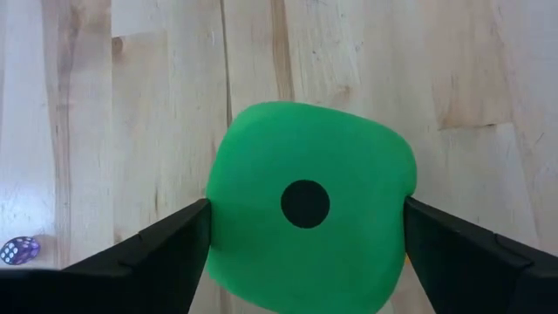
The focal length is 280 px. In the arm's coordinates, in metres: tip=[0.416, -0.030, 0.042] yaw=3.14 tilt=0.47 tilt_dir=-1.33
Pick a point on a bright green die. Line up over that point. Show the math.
Bright green die: pixel (304, 228)
Going straight down, the gripper lands at: (307, 208)
Gap right in the image ≈ -0.001 m
Gap up in the image ≈ -0.005 m
Image right, in the arm's axes = (cos(yaw), sin(yaw)) = (cos(3.14), sin(3.14)) = (-1.000, 0.002)
Image up, in the arm's axes = (-sin(yaw), cos(yaw)) = (-0.002, -1.000)
Move = gap right × image right + gap up × image up = -0.001 × (-1.000, 0.002) + (-0.005) × (-0.002, -1.000) = (0.001, 0.005) m
Target = tip + move = (0.416, -0.030) + (0.001, 0.005) = (0.417, -0.025) m
Length of the move = √(0.001² + 0.005²) = 0.005 m
Lined up already (within 0.02 m)? 0.005 < 0.02, so yes
